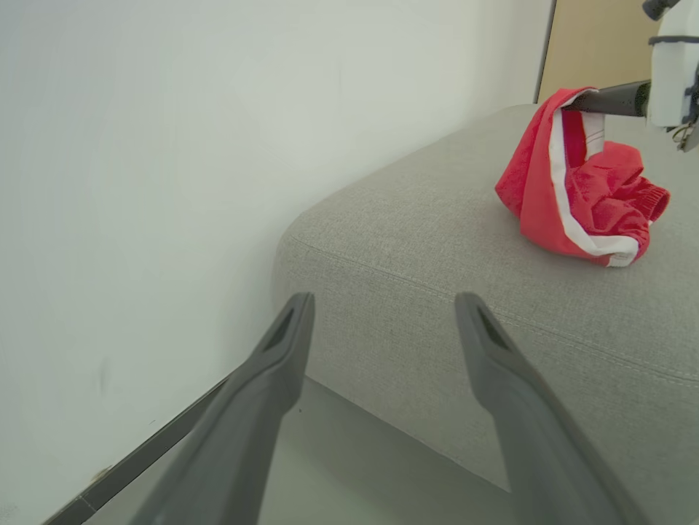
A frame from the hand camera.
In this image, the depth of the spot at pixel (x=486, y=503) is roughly 466 mm.
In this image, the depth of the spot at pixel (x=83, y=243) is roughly 406 mm.
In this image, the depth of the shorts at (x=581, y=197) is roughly 306 mm.
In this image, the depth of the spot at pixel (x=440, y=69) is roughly 833 mm.
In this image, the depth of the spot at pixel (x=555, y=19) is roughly 1132 mm.
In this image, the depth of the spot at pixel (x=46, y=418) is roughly 433 mm.
